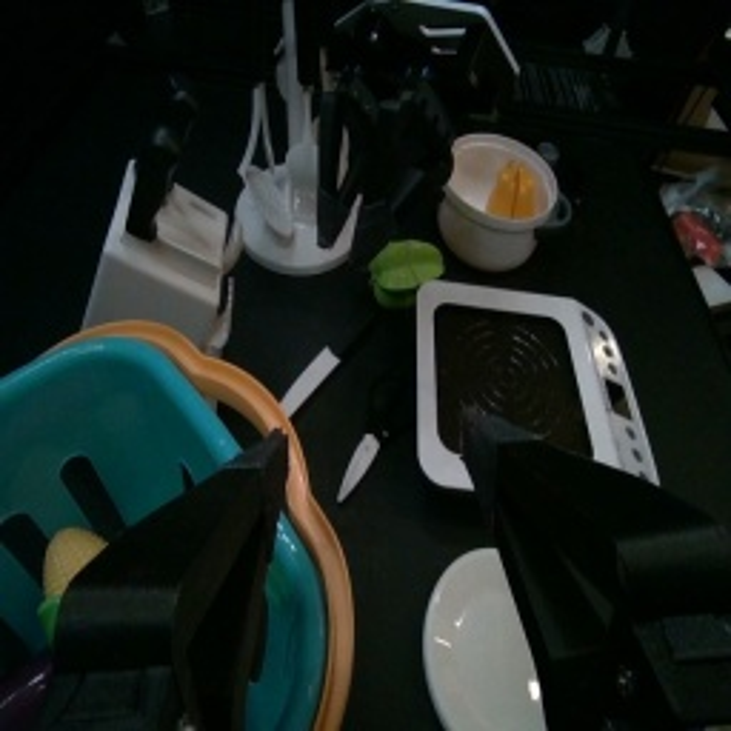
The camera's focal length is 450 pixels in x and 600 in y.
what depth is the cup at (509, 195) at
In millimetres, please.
448
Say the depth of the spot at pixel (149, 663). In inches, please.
2.6
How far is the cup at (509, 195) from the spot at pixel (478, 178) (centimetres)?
4.5
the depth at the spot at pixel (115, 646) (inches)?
2.6
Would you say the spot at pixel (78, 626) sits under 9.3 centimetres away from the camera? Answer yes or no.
Yes.
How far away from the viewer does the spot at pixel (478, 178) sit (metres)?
0.479
